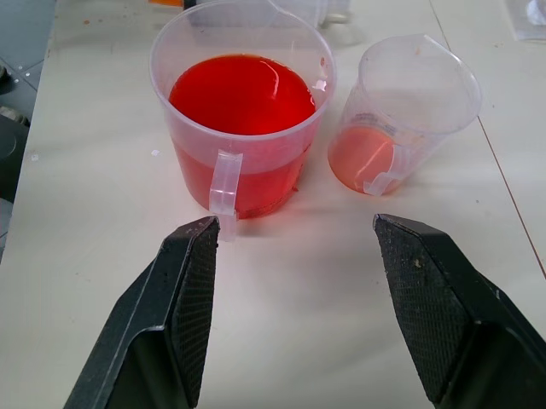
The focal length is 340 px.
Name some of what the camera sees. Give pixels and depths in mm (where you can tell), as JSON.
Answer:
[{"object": "pale tabletop", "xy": [289, 297], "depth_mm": 215}, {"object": "clear plastic handled cup", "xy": [244, 119]}]

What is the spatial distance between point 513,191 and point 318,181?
167 mm

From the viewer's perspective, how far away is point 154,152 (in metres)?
0.251

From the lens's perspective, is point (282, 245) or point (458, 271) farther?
point (282, 245)

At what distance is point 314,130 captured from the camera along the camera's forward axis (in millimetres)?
180

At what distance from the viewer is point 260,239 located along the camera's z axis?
23.3 cm

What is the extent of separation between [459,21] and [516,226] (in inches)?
9.51

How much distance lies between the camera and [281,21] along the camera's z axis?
192mm

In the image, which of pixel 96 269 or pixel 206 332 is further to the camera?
pixel 96 269

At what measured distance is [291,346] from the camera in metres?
0.202

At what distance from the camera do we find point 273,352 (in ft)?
0.655

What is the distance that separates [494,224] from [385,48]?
0.163 meters

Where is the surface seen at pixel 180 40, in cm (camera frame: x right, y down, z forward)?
(-4.8, -8.9, 18.3)

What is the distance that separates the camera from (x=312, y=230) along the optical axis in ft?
0.791

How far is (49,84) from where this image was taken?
269mm

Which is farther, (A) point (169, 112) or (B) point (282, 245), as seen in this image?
(B) point (282, 245)

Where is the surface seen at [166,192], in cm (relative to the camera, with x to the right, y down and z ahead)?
(-7.2, -0.8, 23.9)

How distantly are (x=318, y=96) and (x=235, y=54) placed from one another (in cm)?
6.0
